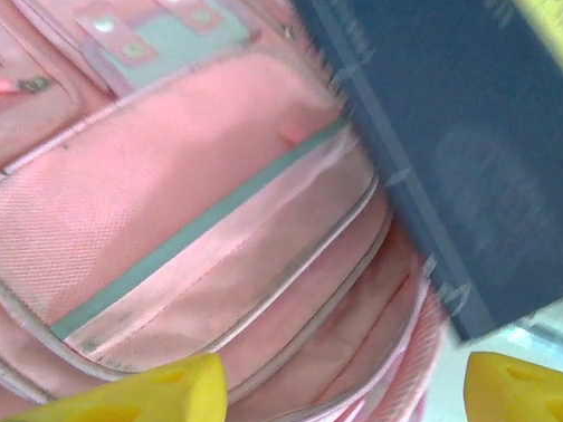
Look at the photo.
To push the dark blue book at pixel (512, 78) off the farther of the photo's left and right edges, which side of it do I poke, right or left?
right
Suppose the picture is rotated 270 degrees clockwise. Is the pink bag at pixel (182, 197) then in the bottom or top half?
bottom
